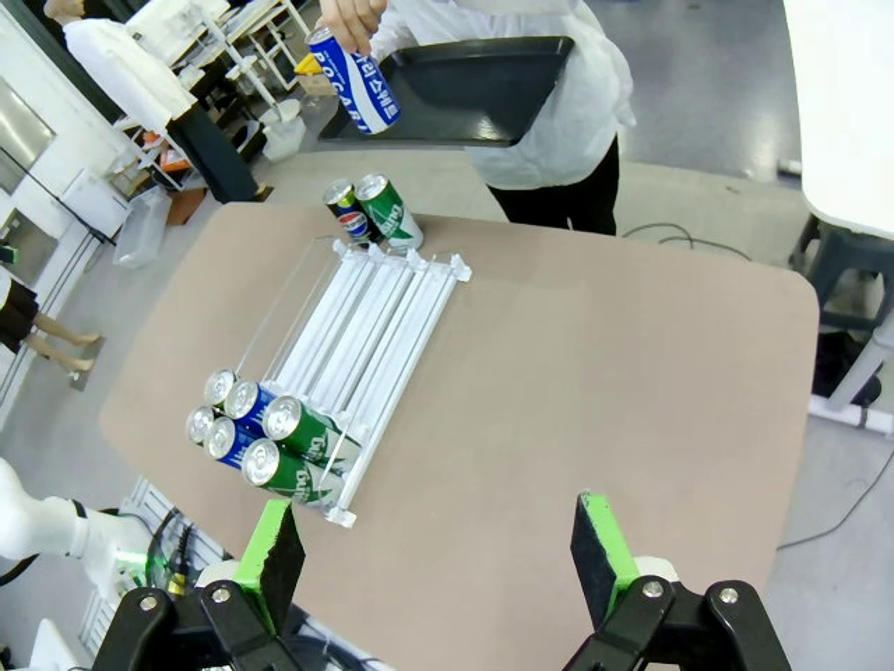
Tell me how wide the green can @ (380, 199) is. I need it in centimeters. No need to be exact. 5
